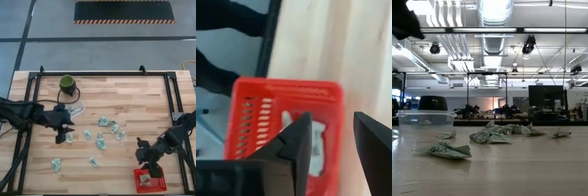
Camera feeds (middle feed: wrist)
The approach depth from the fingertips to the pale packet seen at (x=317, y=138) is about 7.6cm.
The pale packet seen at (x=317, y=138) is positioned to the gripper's left.
